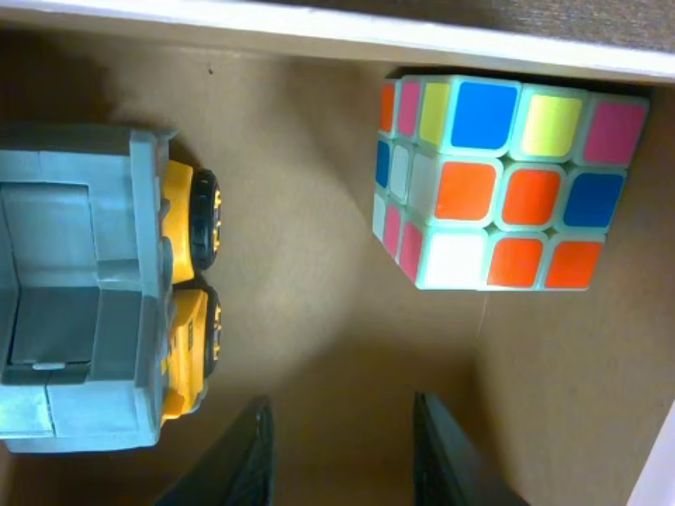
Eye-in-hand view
Operator: Could you estimate how far pixel x=571, y=290 is from the camera (cm)? Use a full sentence.
Robot: The depth of pixel x=571, y=290 is 15.1 cm.
Operator: Range to pixel x=142, y=205 (cm)? Use a full sentence.
Robot: The image puts pixel x=142, y=205 at a depth of 9.9 cm.
Operator: Estimate how far from the lens pixel x=609, y=391 is. Answer in cm. Use a full sentence.
Robot: The range from the camera to pixel x=609, y=391 is 13.5 cm.
